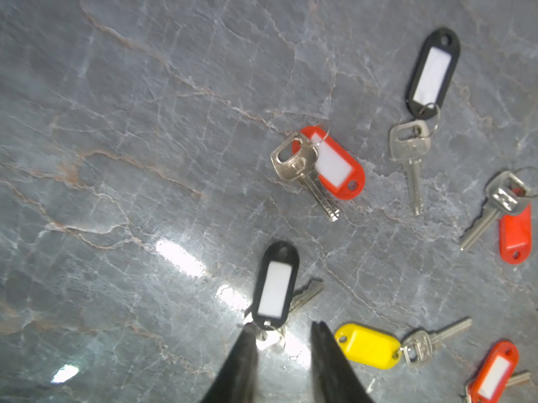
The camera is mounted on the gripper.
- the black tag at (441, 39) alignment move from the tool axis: Right 3.6 inches; up 4.3 inches
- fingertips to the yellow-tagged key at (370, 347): 3.4 inches
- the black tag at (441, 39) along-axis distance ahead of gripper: 3.7 inches
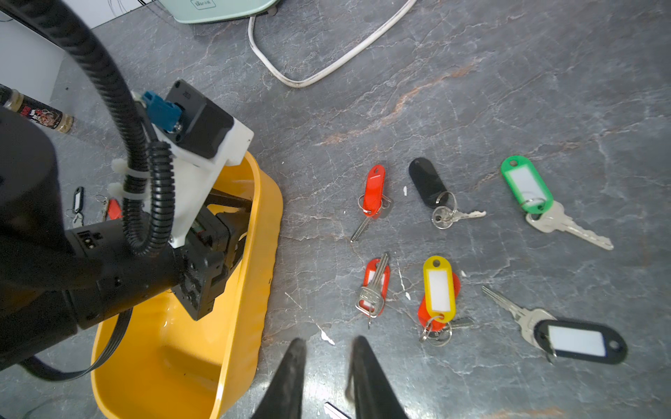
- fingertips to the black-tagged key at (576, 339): 7.4 inches
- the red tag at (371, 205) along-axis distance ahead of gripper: 5.4 inches
